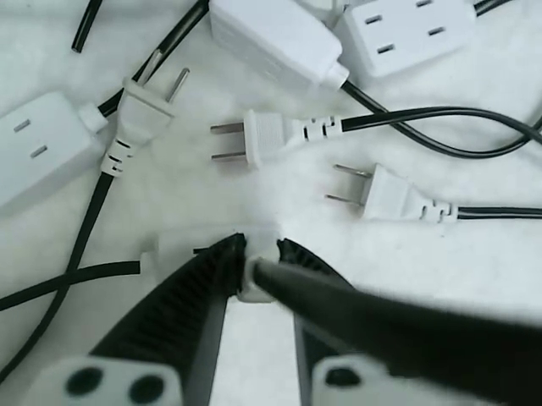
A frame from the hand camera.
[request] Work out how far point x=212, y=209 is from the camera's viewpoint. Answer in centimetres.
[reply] 16.3
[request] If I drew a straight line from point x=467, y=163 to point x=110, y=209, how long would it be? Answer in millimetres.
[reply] 152
